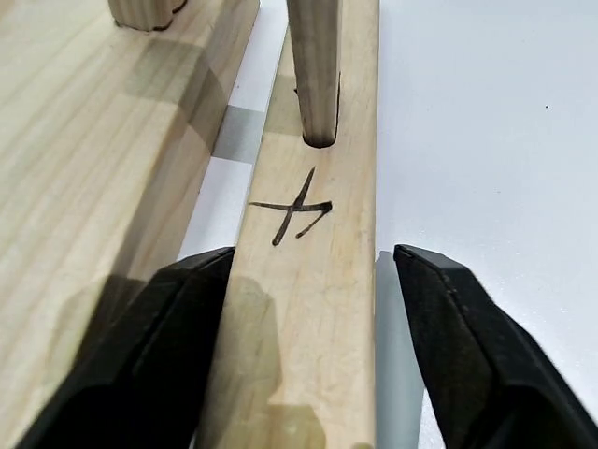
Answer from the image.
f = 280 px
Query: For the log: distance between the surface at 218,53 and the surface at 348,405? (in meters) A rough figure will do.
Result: 0.15m
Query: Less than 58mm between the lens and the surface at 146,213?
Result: nope
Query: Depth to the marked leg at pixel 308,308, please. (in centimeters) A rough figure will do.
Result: 7cm
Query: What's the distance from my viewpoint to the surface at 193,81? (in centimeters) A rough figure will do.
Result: 11cm
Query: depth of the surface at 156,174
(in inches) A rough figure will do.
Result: 4in
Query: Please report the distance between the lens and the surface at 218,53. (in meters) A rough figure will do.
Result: 0.13m
